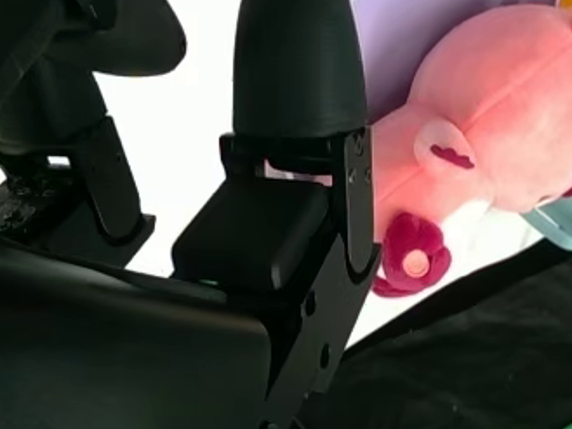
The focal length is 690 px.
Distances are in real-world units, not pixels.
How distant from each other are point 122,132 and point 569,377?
875mm

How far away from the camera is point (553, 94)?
319 millimetres

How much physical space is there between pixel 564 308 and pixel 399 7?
841 millimetres

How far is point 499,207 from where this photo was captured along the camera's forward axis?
368 millimetres

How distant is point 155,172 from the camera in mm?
333

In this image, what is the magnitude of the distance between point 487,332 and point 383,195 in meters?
0.736

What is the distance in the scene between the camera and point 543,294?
3.527 ft

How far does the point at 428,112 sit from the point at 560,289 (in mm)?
845

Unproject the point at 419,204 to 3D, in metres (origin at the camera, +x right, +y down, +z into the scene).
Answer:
(0.066, -0.005, 0.339)

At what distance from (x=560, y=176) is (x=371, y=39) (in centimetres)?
12.0

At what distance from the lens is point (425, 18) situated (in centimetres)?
37.1

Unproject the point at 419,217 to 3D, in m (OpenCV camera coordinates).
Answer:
(0.066, 0.001, 0.341)

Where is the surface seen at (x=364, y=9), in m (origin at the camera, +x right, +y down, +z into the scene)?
(0.039, -0.103, 0.338)

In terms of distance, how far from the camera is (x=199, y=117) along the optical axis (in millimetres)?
327

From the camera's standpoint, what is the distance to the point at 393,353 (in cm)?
97.5

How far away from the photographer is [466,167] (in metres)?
0.324

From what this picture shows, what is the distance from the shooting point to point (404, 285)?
34.5cm
